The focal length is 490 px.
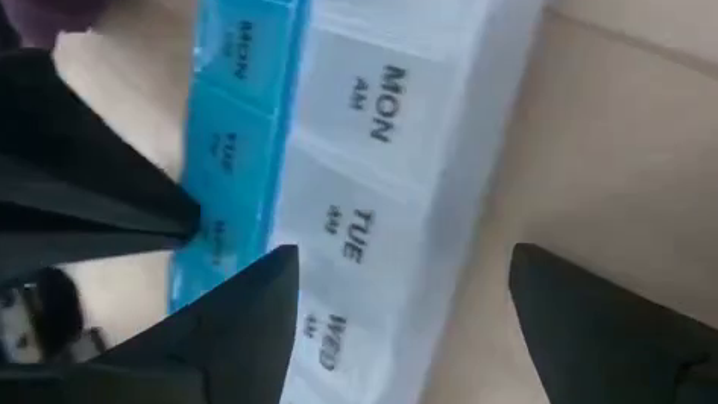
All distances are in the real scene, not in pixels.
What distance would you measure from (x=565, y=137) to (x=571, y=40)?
0.02m

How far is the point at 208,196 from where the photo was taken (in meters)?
0.14

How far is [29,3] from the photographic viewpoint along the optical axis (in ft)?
0.70

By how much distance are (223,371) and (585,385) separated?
0.06m

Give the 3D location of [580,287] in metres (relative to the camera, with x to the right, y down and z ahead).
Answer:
(0.037, 0.014, 0.082)

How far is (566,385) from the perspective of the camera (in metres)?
0.09

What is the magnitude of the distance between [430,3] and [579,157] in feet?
0.16

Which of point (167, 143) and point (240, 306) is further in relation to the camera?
point (167, 143)

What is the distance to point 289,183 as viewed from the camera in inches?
4.47

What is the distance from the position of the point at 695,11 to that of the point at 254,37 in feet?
0.30

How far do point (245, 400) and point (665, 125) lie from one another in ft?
0.29

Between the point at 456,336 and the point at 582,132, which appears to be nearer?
the point at 582,132

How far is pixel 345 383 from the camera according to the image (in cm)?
11.0

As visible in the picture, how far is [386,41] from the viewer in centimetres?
9.3

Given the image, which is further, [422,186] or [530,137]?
[530,137]

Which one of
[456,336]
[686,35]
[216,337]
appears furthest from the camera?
[456,336]

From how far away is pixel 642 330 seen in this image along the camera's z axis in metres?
0.07

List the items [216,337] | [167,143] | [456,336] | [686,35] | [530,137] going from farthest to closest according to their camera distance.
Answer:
[167,143], [456,336], [530,137], [686,35], [216,337]

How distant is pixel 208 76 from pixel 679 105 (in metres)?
0.11

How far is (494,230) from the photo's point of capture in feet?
0.40

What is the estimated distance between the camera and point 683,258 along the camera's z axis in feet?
0.31

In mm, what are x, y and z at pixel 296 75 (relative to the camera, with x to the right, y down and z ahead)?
(-14, -28, 109)

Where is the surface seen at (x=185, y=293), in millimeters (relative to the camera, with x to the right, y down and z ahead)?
(-53, 28, 151)
